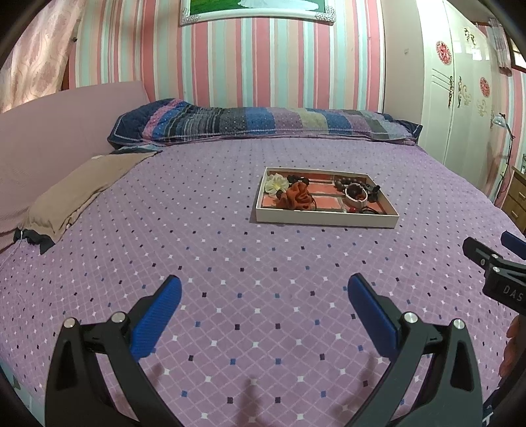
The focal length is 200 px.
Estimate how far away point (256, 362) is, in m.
0.192
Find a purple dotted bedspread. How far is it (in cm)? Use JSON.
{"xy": [265, 341], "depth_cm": 21.6}
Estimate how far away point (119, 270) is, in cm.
29.6
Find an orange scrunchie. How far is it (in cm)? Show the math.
Location: (296, 197)
Edge pixels: (281, 195), (311, 195)
Apparent size = 311 - 281 = 30 px
Physical size ≈ 6.3 cm
Distance from the camera = focal length * physical size / apparent size = 200 * 6.3 / 30 = 42.0 cm
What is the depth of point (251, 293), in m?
0.279
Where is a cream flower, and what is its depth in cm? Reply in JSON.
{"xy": [274, 183], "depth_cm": 53.2}
